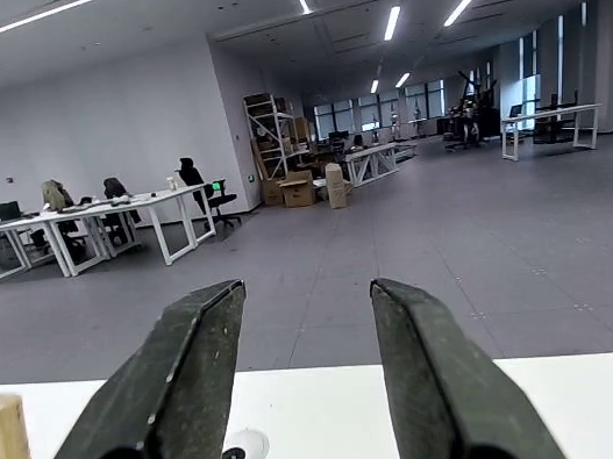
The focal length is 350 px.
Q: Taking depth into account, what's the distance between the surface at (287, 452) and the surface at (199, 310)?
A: Roughly 35.4 cm in a straight line.
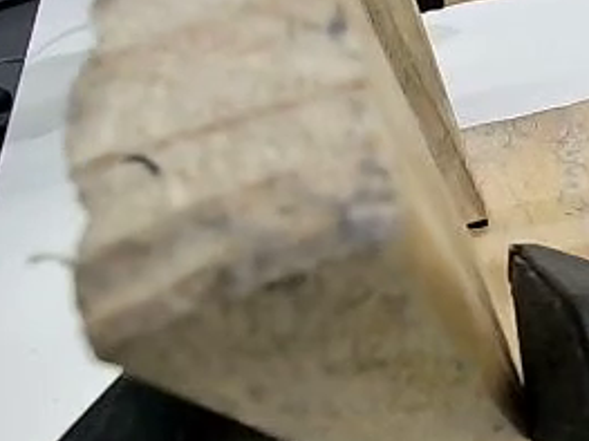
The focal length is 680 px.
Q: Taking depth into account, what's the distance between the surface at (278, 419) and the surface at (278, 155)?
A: Roughly 2.8 cm in a straight line.
